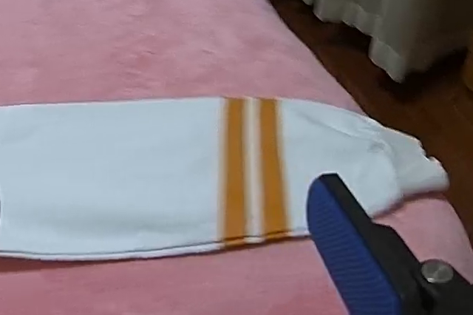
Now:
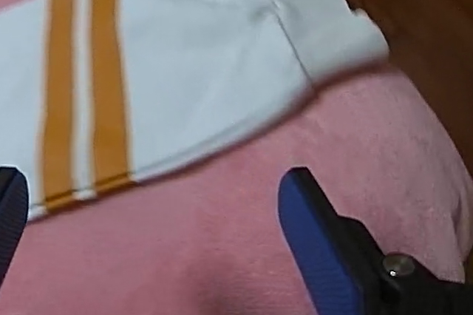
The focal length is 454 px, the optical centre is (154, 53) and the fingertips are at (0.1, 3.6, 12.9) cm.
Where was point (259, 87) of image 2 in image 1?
[372, 192]
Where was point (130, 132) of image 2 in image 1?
[287, 205]
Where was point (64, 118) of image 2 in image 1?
[238, 188]
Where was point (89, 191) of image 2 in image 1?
[258, 238]
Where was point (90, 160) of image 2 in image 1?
[258, 218]
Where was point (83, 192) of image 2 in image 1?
[252, 238]
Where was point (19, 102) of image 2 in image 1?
[201, 170]
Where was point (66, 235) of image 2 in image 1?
[234, 265]
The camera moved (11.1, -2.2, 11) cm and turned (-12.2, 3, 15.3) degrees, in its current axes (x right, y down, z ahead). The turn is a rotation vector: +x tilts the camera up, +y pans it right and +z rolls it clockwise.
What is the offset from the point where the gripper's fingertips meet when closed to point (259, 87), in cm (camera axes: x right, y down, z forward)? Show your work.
Same point in image 1: (372, 192)
Lens distortion: too large to triangulate
Estimated depth ≈ 21.0 cm
Right of the camera = (x - centre x) * depth / focal length = (259 - 154) * 21.0 / 454 = 4.9 cm
Down from the camera = (y - centre y) * depth / focal length = (87 - 53) * 21.0 / 454 = 1.6 cm
Offset = (right, down, depth) - fingertips = (4.9, 1.6, 21.0) - (0.1, 3.6, 12.9) = (4.8, -2.0, 8.1) cm
Between the fingers? no
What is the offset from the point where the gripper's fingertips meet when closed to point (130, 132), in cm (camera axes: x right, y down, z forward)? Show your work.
Same point in image 1: (287, 205)
Lens distortion: too large to triangulate
Estimated depth ≈ 22.1 cm
Right of the camera = (x - centre x) * depth / focal length = (130 - 154) * 22.1 / 454 = -1.2 cm
Down from the camera = (y - centre y) * depth / focal length = (132 - 53) * 22.1 / 454 = 3.8 cm
Offset = (right, down, depth) - fingertips = (-1.2, 3.8, 22.1) - (0.1, 3.6, 12.9) = (-1.3, 0.2, 9.2) cm
Between the fingers? no
